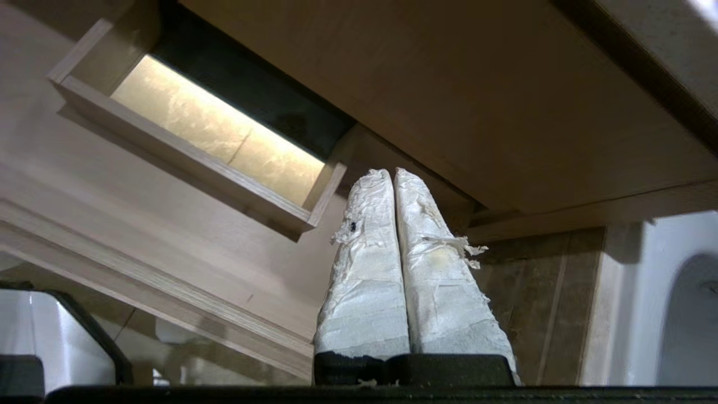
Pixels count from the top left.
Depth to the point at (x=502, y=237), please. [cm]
70.8 cm
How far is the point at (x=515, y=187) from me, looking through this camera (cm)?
54.3 cm
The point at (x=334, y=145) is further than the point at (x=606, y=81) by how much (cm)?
39.3 cm
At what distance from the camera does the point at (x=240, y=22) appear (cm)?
45.7 cm
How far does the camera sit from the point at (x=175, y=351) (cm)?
73.3 cm
